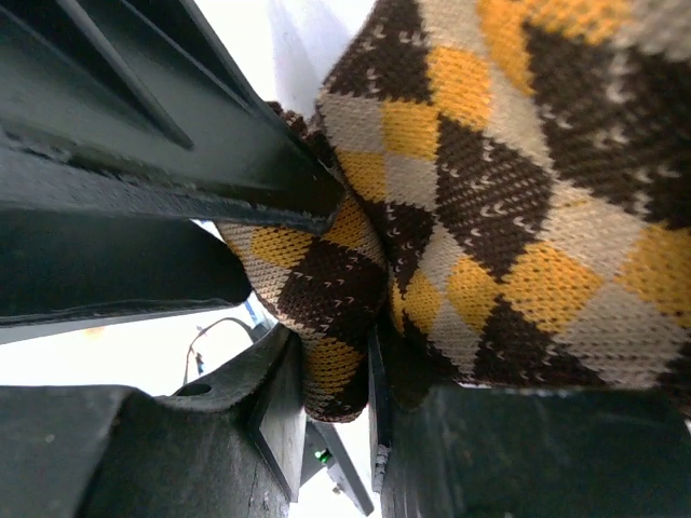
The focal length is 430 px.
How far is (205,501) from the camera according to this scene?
58 mm

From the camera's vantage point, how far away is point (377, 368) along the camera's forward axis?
95mm

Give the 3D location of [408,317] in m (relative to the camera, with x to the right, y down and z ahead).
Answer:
(0.013, 0.014, 0.099)

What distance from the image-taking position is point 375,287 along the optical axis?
0.11 m

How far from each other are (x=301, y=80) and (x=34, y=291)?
84 millimetres

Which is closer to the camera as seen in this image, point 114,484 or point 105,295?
point 114,484

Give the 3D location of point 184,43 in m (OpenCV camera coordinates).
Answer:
(-0.032, -0.041, 0.080)

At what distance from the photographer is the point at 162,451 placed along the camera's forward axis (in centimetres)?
4.6

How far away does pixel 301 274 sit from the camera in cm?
10.6

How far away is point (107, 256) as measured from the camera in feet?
0.33

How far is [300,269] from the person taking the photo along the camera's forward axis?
0.10 m

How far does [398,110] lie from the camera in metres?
0.07

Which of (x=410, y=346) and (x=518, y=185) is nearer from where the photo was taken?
(x=518, y=185)

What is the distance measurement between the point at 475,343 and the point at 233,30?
121 millimetres

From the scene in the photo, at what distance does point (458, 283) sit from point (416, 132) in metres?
0.03

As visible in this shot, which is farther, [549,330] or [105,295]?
[105,295]

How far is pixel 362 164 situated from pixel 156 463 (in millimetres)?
65
